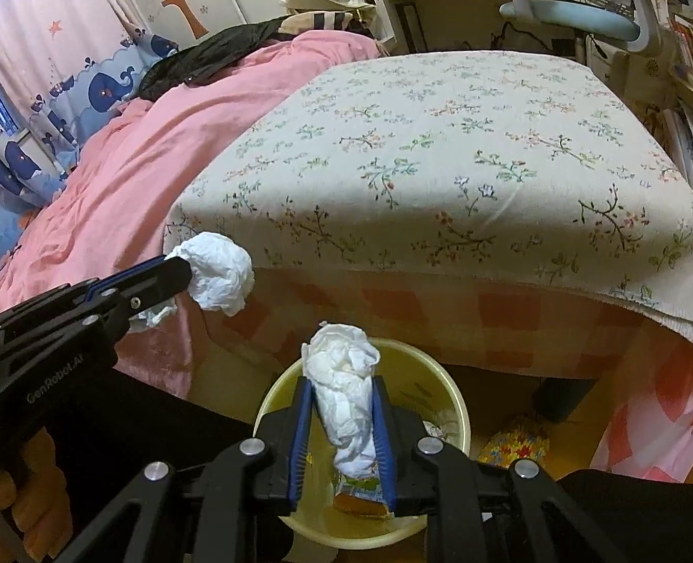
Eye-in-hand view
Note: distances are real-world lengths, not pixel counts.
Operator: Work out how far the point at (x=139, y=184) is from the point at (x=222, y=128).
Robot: around 6 inches
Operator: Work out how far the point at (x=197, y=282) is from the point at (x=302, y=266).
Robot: around 5 inches
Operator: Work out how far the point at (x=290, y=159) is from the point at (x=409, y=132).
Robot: around 4 inches
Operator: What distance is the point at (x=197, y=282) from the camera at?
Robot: around 6 inches
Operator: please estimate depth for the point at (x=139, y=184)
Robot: around 12 inches
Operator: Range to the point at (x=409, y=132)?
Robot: around 10 inches
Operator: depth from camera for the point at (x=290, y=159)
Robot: around 11 inches
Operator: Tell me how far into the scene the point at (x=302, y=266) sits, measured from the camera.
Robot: around 10 inches
